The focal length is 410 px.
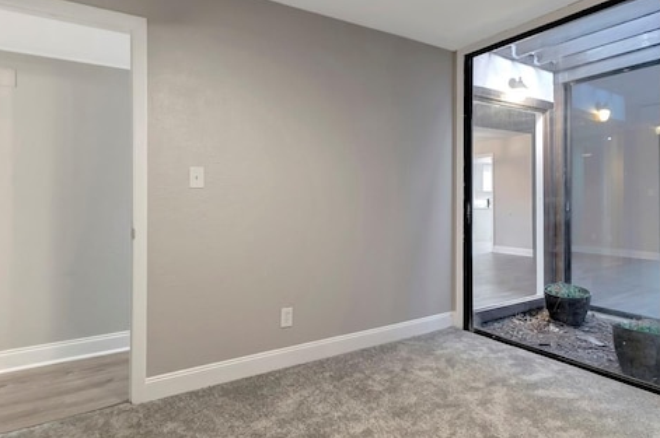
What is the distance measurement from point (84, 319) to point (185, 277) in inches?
52.8

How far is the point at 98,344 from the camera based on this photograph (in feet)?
11.2

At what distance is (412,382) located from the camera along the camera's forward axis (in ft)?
8.52

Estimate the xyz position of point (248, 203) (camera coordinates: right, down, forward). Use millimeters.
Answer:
(-528, -103, 2785)

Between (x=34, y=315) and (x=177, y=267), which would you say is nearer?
(x=177, y=267)

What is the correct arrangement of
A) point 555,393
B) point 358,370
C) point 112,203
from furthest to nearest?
point 112,203 > point 358,370 > point 555,393

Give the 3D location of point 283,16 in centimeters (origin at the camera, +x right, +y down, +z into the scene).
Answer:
(-31, -140, 286)

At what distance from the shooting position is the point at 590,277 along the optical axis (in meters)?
3.31

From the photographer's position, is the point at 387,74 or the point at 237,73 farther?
the point at 387,74

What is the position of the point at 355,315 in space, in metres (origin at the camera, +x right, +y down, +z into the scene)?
(0.21, 0.75, 3.20)

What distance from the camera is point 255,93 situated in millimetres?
2780

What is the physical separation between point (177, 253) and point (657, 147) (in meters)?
3.12

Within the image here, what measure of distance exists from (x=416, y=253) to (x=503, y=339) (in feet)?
3.30

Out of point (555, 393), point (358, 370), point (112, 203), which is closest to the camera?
point (555, 393)

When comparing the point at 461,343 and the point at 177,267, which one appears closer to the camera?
the point at 177,267

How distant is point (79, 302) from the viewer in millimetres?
3354

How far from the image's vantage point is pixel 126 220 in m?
3.52

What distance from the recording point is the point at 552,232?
3.61 m

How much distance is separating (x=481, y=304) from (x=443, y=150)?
1.50 metres

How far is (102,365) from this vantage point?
3.16m

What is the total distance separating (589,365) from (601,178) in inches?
56.4

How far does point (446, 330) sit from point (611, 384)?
1.35 metres

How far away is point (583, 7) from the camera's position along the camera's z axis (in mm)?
2674
